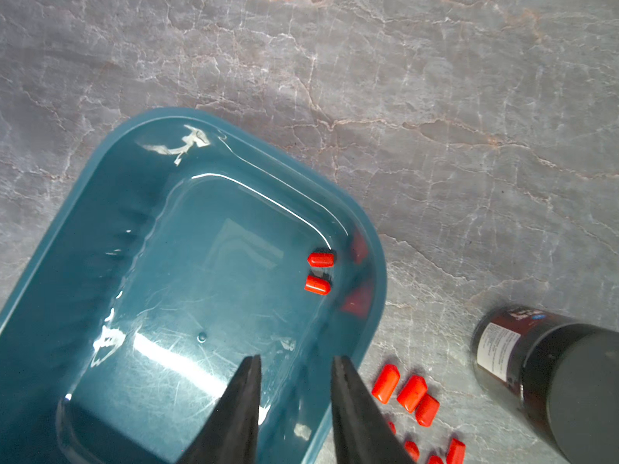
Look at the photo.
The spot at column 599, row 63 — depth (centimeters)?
Its depth is about 21 cm.
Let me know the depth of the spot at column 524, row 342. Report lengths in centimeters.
The spot at column 524, row 342 sits about 16 cm away.
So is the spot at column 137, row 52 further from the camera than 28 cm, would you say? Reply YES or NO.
NO.
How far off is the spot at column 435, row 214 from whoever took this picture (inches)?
It's roughly 8 in from the lens.
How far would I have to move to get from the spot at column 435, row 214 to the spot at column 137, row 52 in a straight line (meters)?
0.26 m
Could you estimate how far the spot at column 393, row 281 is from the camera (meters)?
The depth is 0.20 m.
